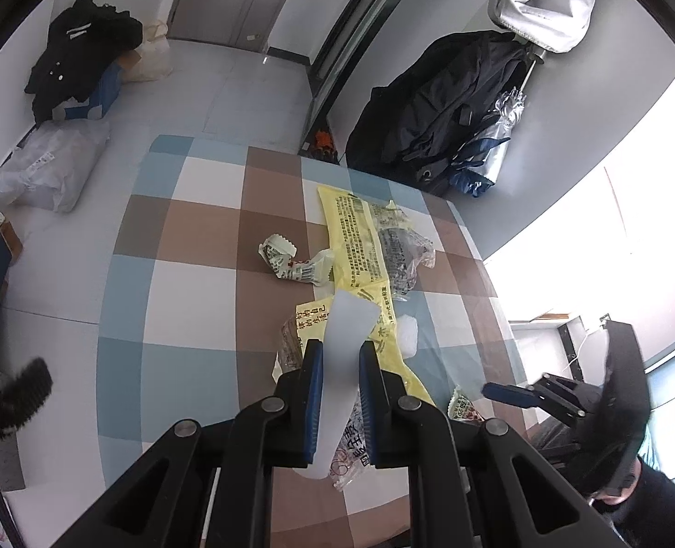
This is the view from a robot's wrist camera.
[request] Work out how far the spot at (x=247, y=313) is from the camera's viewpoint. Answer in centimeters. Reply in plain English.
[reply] From the lens, the spot at (x=247, y=313) is about 19.4 cm away.
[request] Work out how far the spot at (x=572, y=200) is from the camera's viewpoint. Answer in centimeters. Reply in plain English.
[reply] From the lens, the spot at (x=572, y=200) is about 33.7 cm away.
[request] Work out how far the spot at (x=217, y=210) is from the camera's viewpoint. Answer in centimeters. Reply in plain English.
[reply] From the lens, the spot at (x=217, y=210) is about 22.6 cm away.
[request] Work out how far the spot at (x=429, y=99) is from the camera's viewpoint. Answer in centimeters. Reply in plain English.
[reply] From the lens, the spot at (x=429, y=99) is about 38.7 cm away.
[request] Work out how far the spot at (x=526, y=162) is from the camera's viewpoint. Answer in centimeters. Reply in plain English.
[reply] From the lens, the spot at (x=526, y=162) is about 38.4 cm away.
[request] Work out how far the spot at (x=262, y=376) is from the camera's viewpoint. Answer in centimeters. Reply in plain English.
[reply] From the lens, the spot at (x=262, y=376) is about 17.6 cm away.
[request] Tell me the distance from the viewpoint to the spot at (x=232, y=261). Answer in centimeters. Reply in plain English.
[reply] From the look of it, the spot at (x=232, y=261) is 20.9 cm from the camera.
